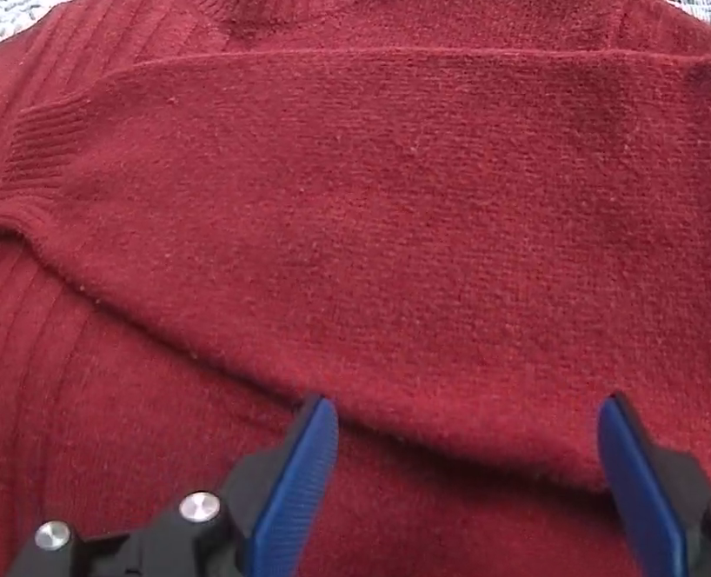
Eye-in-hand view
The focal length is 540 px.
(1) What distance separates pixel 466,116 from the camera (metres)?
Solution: Close to 0.18 m.
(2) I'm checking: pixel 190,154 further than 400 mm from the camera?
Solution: no
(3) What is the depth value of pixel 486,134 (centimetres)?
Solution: Approximately 18 cm.
